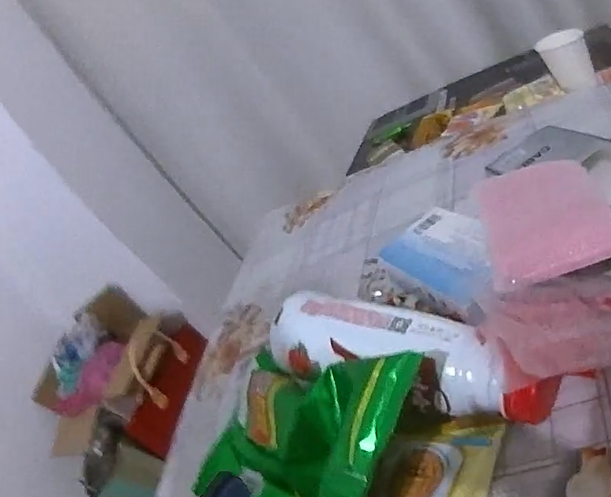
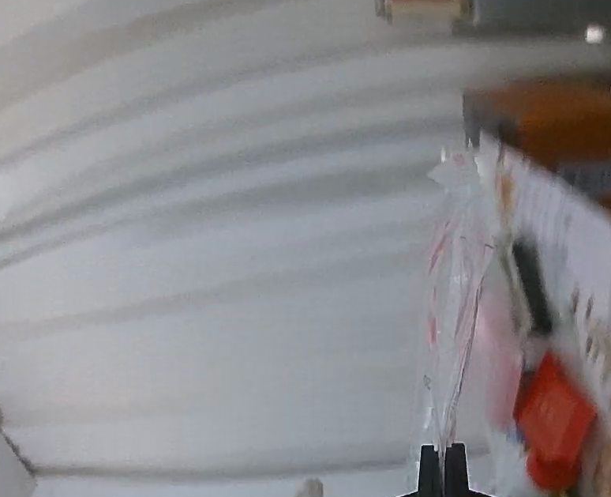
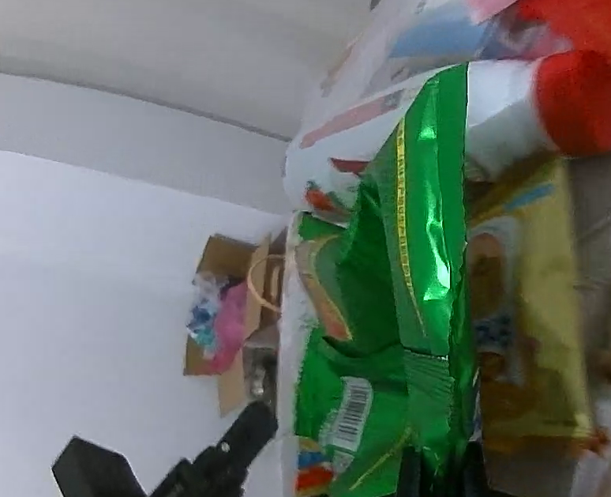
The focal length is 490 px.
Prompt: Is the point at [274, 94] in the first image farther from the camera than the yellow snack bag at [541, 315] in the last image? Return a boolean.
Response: True

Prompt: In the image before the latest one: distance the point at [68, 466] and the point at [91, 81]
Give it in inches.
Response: 61 in

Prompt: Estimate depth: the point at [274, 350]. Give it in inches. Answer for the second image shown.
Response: 55 in

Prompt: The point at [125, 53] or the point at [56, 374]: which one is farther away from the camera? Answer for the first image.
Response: The point at [56, 374]

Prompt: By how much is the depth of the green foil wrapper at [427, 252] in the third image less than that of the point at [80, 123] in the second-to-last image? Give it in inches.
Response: 45 in

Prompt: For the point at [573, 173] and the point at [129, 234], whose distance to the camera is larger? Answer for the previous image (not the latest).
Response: The point at [129, 234]

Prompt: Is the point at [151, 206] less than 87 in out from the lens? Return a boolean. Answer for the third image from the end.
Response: True

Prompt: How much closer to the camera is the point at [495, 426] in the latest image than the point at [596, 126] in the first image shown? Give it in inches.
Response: 7 in

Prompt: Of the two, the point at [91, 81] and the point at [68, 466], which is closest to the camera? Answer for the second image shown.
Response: The point at [91, 81]

